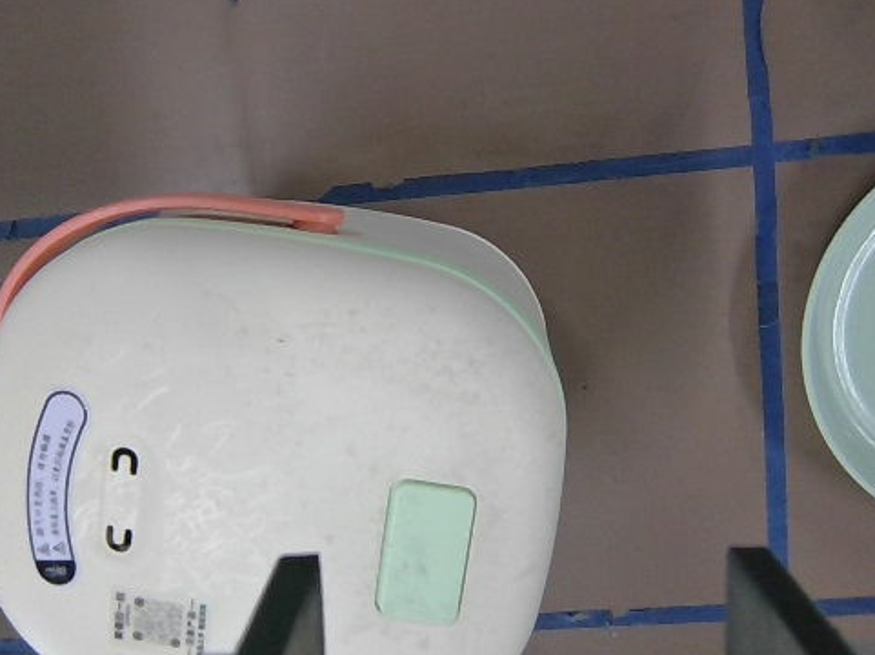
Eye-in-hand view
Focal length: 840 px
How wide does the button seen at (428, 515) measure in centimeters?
2.5
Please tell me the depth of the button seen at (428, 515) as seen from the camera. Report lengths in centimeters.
24.9
